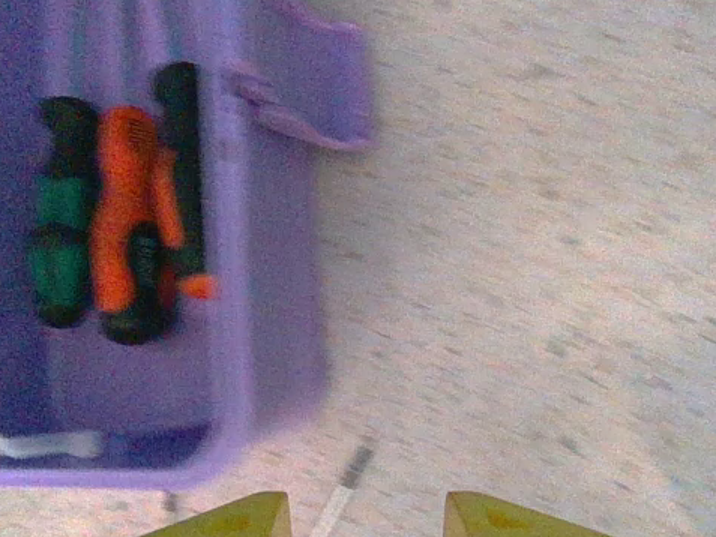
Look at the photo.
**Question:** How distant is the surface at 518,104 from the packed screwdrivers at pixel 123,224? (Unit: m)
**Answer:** Around 0.157 meters, point to point.

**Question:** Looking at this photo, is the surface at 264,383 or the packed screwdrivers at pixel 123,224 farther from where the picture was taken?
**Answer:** I'd go with the packed screwdrivers at pixel 123,224.

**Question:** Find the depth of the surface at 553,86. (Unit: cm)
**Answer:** That's 20.8 centimeters.

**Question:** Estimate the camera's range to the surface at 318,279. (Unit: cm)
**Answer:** Maybe 22.8 centimeters.

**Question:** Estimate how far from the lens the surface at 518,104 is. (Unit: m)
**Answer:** 0.211 meters.

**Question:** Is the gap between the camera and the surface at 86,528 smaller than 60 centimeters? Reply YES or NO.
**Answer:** YES

